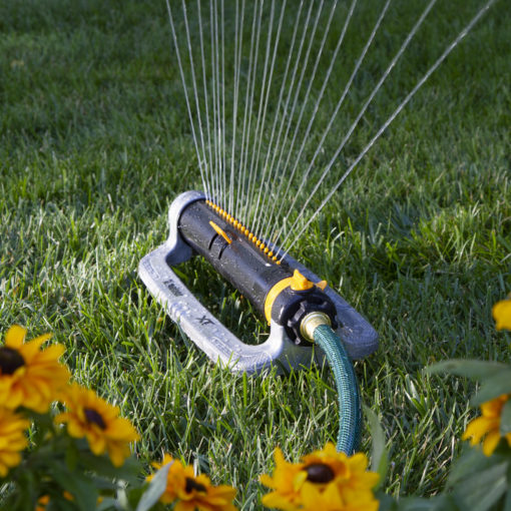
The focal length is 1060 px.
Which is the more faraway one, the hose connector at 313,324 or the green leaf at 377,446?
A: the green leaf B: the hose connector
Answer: B
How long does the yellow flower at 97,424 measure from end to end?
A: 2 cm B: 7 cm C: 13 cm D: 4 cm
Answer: B
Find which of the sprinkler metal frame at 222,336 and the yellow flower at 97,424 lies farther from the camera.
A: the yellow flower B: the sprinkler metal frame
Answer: B
